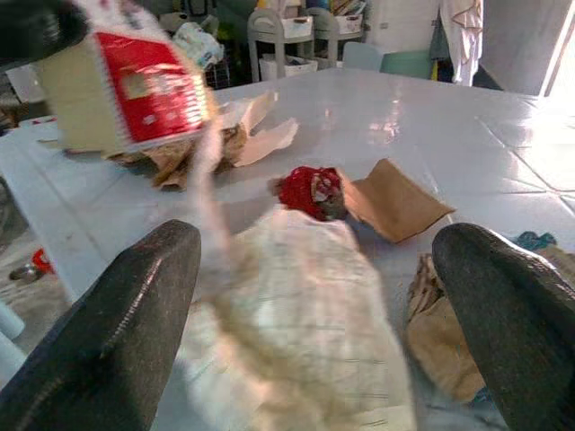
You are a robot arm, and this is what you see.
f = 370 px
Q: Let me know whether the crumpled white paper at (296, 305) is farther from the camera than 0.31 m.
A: no
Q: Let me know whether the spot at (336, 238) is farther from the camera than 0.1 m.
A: yes
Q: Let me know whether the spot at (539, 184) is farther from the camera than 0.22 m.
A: yes
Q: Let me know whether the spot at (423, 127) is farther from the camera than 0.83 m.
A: no
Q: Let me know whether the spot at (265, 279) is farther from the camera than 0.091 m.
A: yes
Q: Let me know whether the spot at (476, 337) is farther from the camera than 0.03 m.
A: yes
